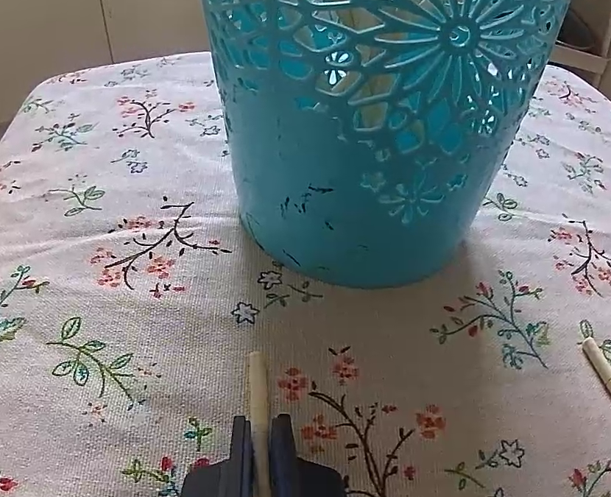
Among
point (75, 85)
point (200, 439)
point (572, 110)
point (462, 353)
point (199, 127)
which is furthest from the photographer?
point (572, 110)

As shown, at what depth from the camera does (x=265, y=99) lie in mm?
125

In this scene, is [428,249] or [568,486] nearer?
[568,486]

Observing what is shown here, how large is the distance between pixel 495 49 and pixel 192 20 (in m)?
0.992

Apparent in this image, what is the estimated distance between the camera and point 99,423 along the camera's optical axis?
0.121 m

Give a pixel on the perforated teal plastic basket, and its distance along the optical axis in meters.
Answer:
(389, 59), 0.101 meters

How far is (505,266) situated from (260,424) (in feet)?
0.407

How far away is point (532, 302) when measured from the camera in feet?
0.557

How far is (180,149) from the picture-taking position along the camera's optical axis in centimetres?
22.7

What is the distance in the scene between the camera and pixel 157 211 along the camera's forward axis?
0.631 feet

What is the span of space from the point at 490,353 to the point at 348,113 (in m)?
0.097

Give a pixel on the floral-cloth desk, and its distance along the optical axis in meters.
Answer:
(80, 250), 0.173 meters

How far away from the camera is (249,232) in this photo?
0.185 m

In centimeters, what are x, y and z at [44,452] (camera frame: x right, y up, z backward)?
(-7.9, -6.1, -11.1)

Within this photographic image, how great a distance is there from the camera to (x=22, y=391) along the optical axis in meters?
0.125

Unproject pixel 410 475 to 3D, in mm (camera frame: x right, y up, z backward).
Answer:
(32, -65, -118)

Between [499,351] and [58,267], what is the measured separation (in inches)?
6.89

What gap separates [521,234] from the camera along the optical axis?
199 millimetres

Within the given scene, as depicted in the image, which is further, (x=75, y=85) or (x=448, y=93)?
(x=75, y=85)
